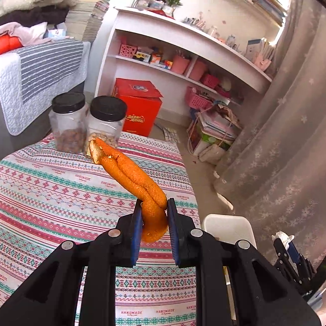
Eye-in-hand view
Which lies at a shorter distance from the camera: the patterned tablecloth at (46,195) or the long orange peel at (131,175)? The long orange peel.
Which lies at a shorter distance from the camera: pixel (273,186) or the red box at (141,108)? Pixel (273,186).
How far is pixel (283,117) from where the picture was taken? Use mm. 525 millimetres.
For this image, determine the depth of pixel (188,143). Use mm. 1092 millimetres.
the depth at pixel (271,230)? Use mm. 527 millimetres.
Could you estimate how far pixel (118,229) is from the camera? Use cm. 7.7 centimetres.
